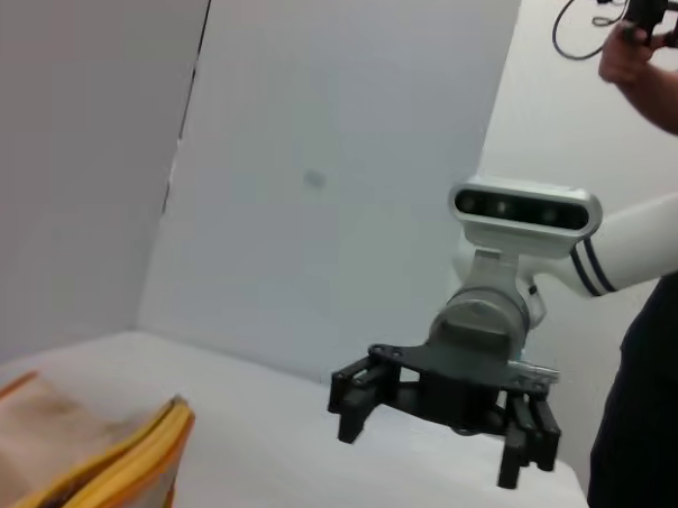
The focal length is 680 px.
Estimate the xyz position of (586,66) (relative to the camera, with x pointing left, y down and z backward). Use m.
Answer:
(-0.602, -0.457, -1.694)

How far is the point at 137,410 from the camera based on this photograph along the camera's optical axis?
66.2 cm

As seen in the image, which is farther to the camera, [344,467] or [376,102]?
[376,102]

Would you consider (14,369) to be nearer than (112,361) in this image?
Yes

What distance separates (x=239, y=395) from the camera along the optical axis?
78.7 cm

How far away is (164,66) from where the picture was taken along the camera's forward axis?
86.8cm

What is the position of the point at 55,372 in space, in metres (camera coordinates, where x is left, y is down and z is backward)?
(0.295, 0.124, -0.715)

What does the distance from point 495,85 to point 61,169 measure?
1.708ft

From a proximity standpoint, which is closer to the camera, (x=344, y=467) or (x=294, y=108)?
(x=344, y=467)

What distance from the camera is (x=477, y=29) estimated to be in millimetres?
864

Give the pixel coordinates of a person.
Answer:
(662, 94)

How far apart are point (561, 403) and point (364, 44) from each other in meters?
1.23

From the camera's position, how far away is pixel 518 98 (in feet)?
5.63

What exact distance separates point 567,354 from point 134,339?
122.1 cm

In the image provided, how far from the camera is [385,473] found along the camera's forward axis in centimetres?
65.6

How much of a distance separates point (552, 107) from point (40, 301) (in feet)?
4.42

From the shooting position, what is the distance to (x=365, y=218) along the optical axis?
35.75 inches

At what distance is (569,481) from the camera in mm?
772
